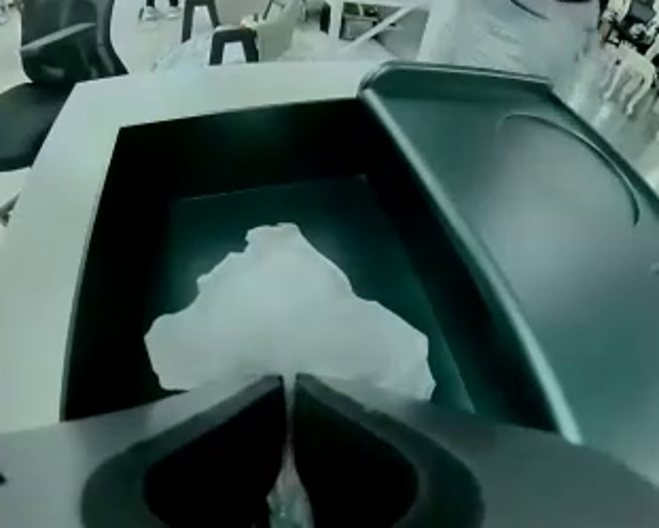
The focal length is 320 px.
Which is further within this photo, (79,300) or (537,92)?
(537,92)

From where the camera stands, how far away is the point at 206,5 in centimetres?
90.3

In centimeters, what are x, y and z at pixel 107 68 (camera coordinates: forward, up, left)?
(79.1, 64.3, 74.2)

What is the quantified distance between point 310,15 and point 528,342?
2.742 meters

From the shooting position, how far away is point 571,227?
0.108m

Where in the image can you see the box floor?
[225, 215]

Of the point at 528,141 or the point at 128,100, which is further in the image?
the point at 128,100

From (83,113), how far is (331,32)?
1427 millimetres

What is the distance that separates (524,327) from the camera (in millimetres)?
88

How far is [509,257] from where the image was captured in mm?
98

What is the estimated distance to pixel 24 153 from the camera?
0.548 m

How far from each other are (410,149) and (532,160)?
60 mm

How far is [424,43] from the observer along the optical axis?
49.70 inches

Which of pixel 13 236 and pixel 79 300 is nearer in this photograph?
pixel 79 300

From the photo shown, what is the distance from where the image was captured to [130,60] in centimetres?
181.4

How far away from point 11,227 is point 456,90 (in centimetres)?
28.0

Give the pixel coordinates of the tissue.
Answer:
(287, 310)

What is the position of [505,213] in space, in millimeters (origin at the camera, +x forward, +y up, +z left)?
(108, 17, -63)

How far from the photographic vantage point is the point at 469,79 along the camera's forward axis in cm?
14.8
